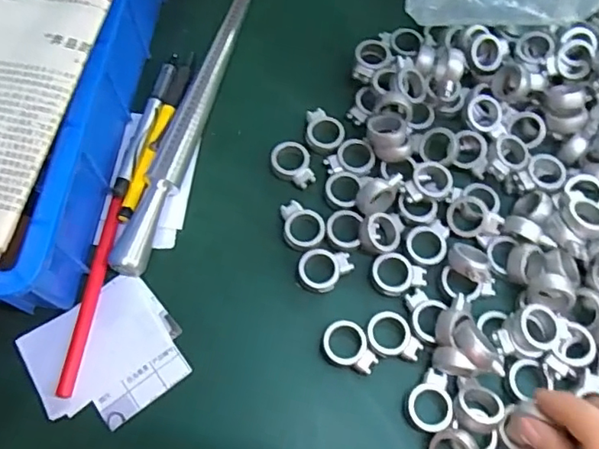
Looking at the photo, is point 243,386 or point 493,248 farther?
point 493,248

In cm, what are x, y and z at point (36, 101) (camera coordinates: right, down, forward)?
(-12.6, -5.9, 25.6)

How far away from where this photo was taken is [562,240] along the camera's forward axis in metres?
0.329

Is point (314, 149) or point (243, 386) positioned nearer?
point (243, 386)

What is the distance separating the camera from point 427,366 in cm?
31.7

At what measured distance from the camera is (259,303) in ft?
1.079

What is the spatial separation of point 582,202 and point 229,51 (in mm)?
261

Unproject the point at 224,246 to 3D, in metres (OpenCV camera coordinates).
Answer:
(-0.048, 0.014, 0.344)

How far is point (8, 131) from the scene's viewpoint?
0.251 meters

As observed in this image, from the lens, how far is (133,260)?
31.9 cm

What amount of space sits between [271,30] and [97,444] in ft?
0.996

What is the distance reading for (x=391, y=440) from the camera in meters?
0.304

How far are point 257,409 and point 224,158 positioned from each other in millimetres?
165

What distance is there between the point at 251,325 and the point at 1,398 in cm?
14.7

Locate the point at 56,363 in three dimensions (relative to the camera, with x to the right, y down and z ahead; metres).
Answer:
(-0.141, 0.081, 0.310)

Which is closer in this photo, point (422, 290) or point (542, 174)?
point (422, 290)

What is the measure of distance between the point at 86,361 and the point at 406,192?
0.221 m

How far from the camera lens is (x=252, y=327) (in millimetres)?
323

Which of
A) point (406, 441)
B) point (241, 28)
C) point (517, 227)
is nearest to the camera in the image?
point (406, 441)

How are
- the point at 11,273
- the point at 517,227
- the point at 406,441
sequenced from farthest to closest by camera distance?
the point at 517,227, the point at 406,441, the point at 11,273

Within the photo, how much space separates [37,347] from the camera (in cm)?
31.4

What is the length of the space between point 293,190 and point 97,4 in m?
0.158

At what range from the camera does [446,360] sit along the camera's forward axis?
306 millimetres
